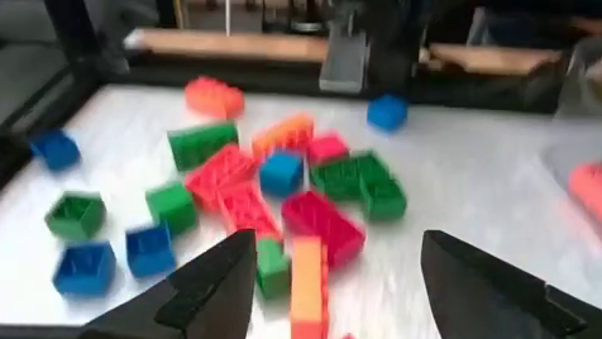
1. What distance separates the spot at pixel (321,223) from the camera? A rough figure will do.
31 cm
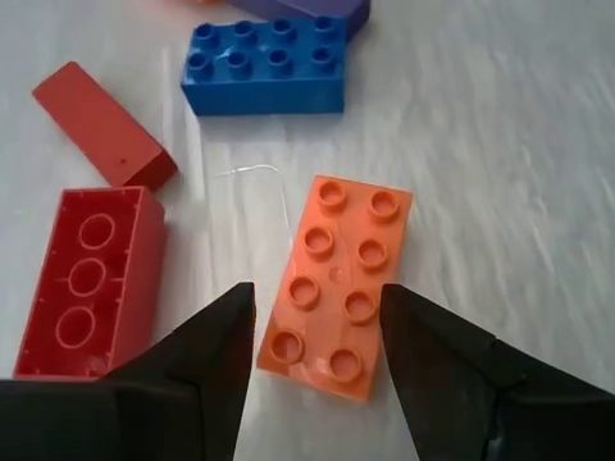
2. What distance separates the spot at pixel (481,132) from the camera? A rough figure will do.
16 cm
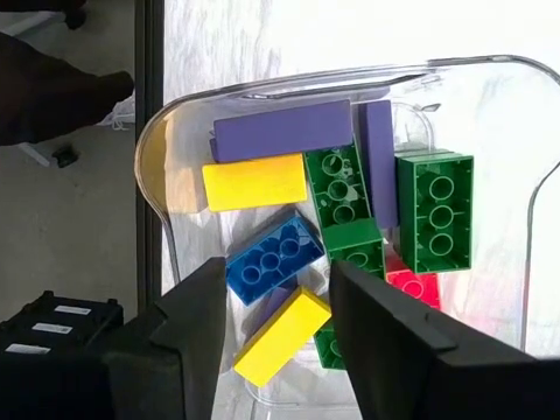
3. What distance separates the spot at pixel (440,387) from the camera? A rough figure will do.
6 cm
